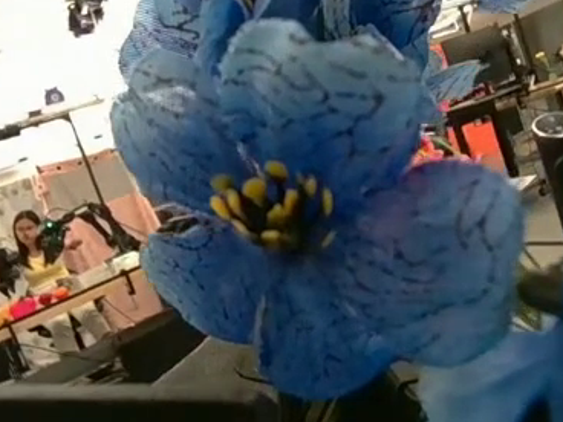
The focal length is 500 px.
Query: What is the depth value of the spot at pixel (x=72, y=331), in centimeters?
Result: 303.6
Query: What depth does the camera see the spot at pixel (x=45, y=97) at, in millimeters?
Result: 4095
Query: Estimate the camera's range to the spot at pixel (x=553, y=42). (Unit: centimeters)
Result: 455.7
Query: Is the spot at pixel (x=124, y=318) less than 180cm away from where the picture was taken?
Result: No.
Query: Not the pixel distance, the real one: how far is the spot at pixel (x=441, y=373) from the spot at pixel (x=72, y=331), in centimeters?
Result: 333.1
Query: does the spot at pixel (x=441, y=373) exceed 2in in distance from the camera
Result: Yes.
